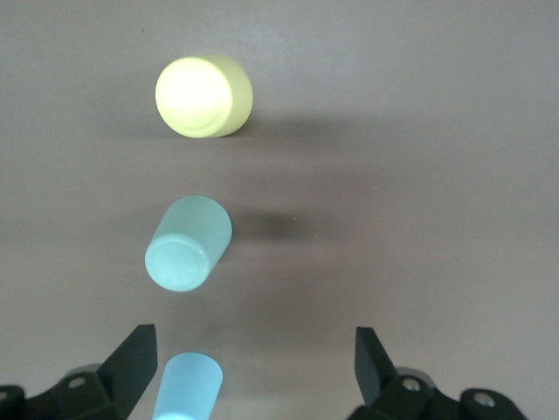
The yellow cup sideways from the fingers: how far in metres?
0.045 meters left

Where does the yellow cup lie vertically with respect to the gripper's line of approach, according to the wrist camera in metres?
0.135 meters up

